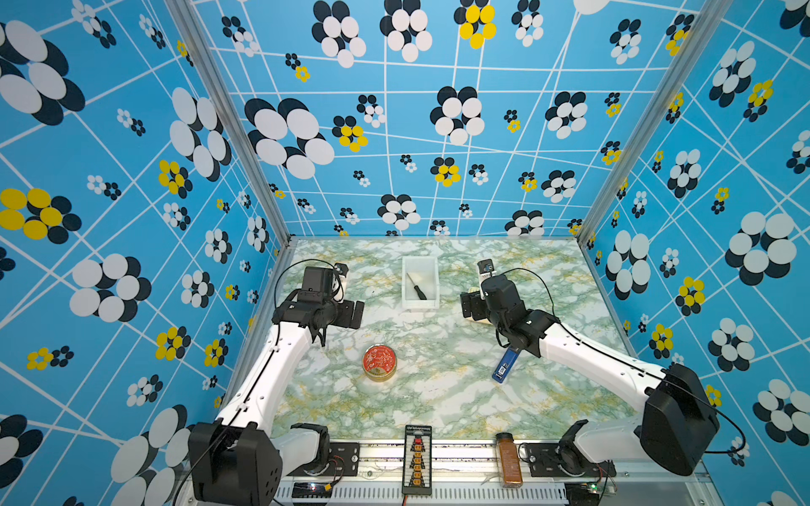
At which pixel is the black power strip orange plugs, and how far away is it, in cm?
(417, 480), 70.6 cm
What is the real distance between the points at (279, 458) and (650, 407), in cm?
52.0
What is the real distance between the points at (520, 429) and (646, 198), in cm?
76.3
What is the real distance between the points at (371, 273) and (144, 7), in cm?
83.3
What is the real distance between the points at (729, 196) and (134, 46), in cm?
127.6
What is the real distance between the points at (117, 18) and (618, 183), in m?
1.31
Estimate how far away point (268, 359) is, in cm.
48.3
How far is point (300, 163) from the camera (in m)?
1.01
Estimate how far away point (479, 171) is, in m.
1.05
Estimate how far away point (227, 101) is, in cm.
84.4
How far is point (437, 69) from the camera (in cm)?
82.3
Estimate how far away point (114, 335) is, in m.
0.57
